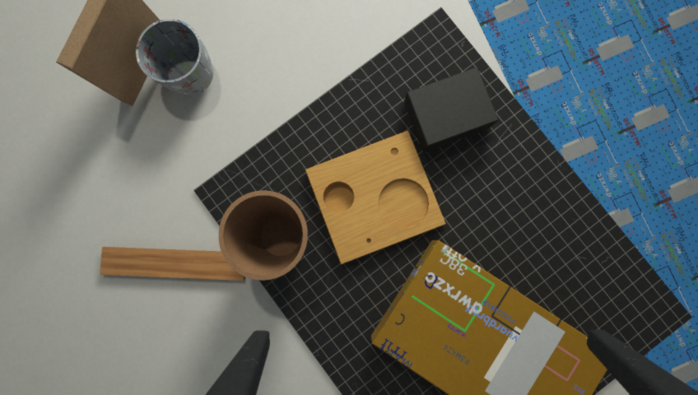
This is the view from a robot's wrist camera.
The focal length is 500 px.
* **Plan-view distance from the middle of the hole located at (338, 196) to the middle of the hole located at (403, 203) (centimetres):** 5.8
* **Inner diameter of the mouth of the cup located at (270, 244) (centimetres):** 5.8
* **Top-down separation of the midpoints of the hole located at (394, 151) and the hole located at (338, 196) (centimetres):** 6.5
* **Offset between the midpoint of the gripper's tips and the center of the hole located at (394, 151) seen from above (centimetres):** 11.0
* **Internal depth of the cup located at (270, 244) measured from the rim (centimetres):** 8.6
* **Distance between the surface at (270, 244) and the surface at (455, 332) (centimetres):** 17.7
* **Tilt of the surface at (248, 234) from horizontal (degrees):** 82
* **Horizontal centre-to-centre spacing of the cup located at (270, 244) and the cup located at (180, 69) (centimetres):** 17.8
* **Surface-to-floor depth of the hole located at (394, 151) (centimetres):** 0.3
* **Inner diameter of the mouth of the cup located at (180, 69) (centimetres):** 5.1
